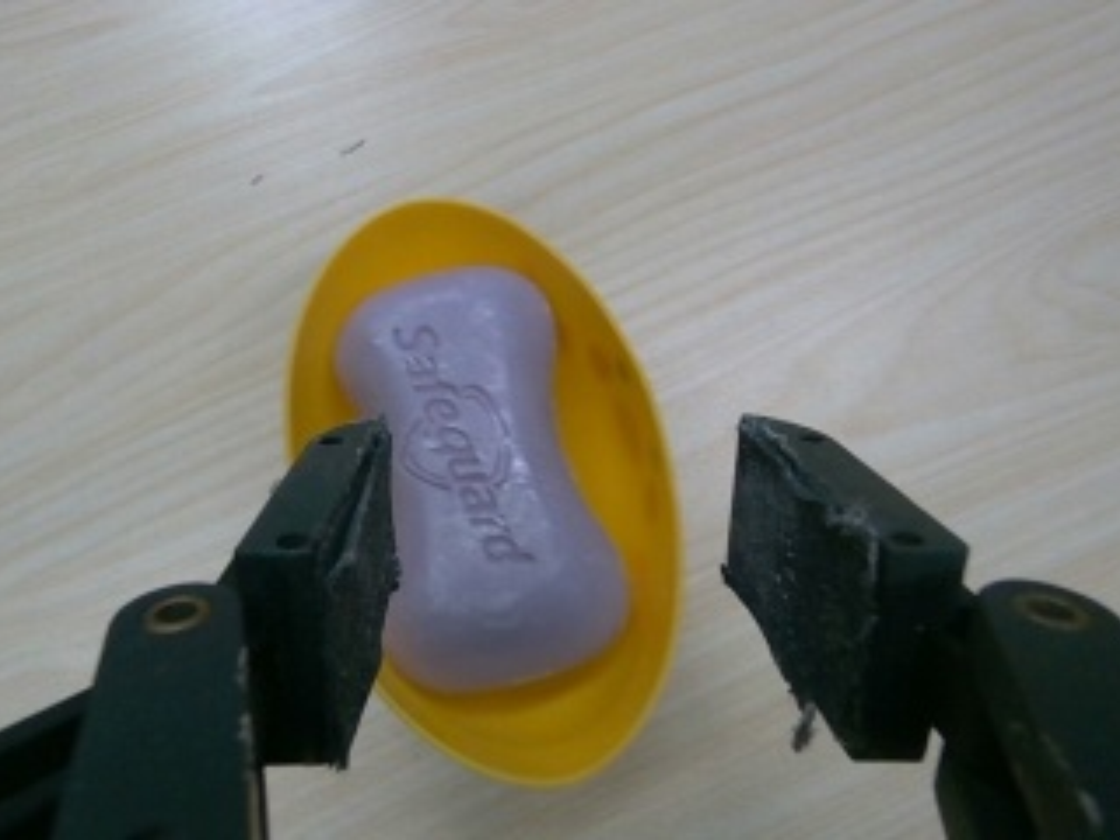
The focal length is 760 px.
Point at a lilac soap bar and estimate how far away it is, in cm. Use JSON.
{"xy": [512, 596], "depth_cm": 14.5}
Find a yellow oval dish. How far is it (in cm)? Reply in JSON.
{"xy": [537, 733], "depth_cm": 15.2}
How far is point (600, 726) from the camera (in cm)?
14.8
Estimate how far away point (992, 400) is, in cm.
21.4
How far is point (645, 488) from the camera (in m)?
0.16
